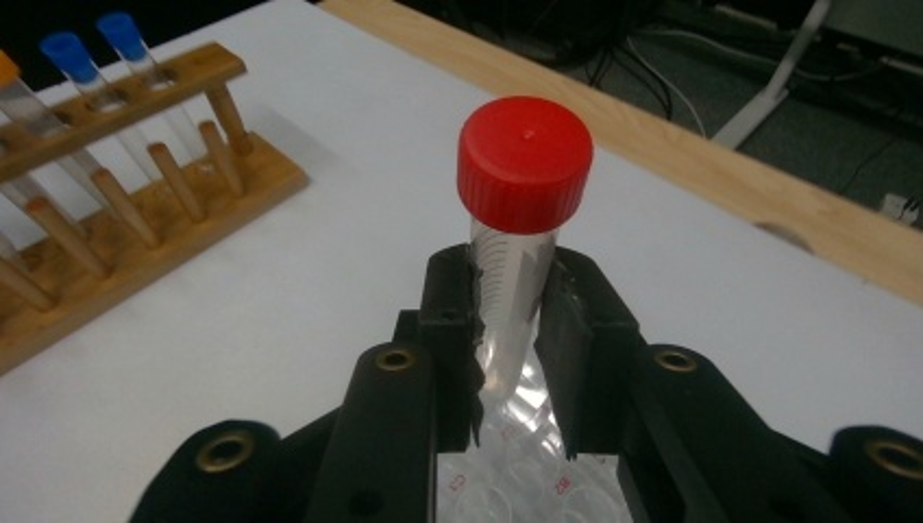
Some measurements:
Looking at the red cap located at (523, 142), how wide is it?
15 mm

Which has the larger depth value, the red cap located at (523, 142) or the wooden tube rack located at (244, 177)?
the wooden tube rack

